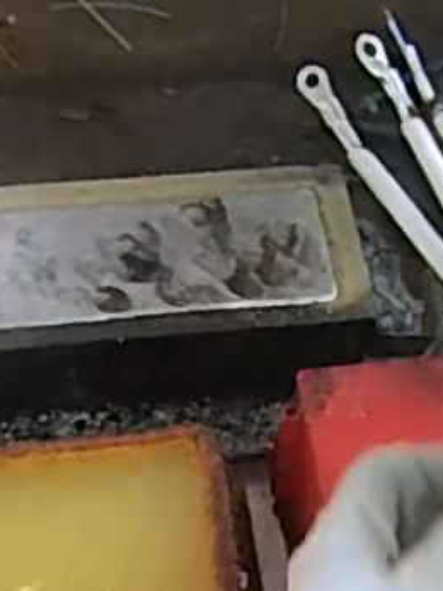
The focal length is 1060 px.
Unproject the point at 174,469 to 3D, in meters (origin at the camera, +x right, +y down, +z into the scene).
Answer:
(-0.027, 0.101, 0.607)

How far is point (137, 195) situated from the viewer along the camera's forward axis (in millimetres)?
734

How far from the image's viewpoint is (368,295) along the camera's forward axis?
2.213 ft

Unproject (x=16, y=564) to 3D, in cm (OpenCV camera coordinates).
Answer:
(-11.1, 14.6, 56.9)

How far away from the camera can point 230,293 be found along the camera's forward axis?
0.670 m

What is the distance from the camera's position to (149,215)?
2.347 feet

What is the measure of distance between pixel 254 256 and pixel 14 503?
0.720 feet

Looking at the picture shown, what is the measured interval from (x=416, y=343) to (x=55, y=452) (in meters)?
0.232

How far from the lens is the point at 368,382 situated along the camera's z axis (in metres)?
0.592

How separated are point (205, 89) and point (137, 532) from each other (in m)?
0.461

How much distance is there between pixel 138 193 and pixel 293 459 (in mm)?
241

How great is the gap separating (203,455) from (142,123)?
36.8 centimetres

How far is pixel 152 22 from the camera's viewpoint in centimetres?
99.4

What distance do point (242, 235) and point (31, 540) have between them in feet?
0.801

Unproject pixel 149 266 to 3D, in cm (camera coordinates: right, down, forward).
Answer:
(-4.6, -1.8, 68.7)

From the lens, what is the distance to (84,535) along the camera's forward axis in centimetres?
57.9

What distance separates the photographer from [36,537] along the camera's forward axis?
0.581 m

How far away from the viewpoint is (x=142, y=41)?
0.977 meters
